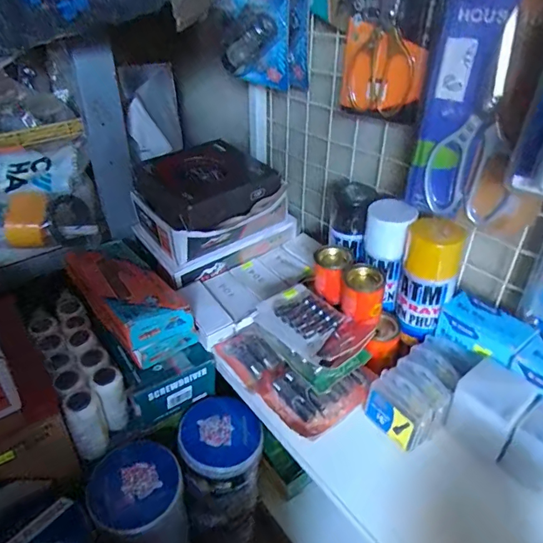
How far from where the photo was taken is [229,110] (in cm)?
102.5

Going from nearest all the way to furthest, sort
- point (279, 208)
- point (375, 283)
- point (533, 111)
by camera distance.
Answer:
1. point (533, 111)
2. point (375, 283)
3. point (279, 208)

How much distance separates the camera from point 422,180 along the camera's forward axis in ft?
1.736

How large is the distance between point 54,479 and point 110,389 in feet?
0.394

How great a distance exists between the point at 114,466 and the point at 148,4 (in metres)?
0.649

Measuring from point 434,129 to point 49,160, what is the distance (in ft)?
1.999

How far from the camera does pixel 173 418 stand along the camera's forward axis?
2.080 ft

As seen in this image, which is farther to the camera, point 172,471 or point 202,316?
point 202,316

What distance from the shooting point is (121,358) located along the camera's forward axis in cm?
61.0

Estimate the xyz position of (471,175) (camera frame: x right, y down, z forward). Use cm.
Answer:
(21.7, -10.5, 49.4)

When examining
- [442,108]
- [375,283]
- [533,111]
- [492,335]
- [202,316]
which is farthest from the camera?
[202,316]

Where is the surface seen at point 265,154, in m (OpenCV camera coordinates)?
(-0.013, -0.231, 0.856)

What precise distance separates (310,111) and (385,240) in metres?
0.291

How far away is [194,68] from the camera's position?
0.924 m

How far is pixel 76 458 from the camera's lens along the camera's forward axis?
1.766 feet

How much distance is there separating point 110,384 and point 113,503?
13.7 centimetres

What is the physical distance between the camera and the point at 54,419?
52.6 centimetres

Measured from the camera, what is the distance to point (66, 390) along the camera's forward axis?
0.551m

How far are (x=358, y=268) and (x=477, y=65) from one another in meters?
0.270

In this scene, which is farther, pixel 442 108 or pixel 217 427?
pixel 217 427

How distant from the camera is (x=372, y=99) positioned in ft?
1.941

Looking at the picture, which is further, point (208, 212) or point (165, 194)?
point (165, 194)

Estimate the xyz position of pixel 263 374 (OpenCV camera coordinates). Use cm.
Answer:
(-1.2, 14.0, 60.5)
